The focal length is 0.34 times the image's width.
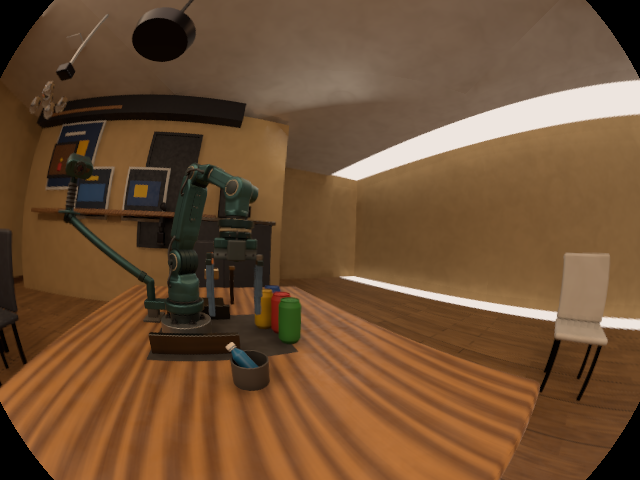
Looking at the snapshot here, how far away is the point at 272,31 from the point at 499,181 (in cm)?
437.2

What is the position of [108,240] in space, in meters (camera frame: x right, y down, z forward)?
(-3.100, 0.007, 2.083)

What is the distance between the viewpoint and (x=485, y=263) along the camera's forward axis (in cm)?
331.8

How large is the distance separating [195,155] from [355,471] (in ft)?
11.700

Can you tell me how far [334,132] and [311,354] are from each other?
4.151m

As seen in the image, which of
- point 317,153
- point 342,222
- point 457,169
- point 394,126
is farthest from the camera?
point 342,222

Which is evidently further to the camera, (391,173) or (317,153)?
(391,173)

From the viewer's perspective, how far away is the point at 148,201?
234.3cm

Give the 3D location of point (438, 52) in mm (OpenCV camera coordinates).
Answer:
(1334, -2110, 1510)

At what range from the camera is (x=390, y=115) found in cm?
306.9

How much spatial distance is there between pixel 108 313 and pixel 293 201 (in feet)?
18.990

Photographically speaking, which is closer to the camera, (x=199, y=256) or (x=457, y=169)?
(x=199, y=256)

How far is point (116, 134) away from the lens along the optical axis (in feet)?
6.637

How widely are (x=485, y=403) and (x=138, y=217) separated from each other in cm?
357.2

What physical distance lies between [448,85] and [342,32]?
62.57 inches

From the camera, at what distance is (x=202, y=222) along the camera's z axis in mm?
2530

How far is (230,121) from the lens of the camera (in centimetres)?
280.8

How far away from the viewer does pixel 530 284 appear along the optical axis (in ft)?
7.975

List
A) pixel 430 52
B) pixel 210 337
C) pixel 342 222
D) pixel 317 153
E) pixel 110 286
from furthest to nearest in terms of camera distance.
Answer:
pixel 342 222
pixel 317 153
pixel 110 286
pixel 430 52
pixel 210 337

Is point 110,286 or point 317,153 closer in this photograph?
point 110,286

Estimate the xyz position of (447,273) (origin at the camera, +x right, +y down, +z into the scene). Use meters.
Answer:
(2.773, 0.729, 4.100)

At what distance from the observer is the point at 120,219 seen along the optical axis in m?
2.187

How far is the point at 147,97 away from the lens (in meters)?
2.041
